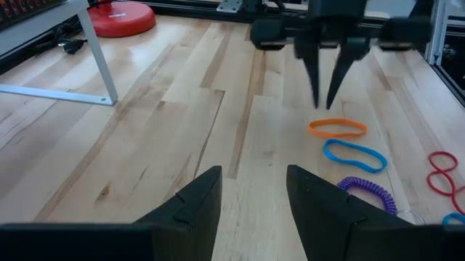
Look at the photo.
Q1. How should the jaws travel relative to themselves to get to the purple coil at (x=352, y=181)? Answer in a sentence.
A1. The three-part move needed to put the fingertips on the purple coil at (x=352, y=181) is 0.12 meters to the right, 0.08 meters down and 0.12 meters forward.

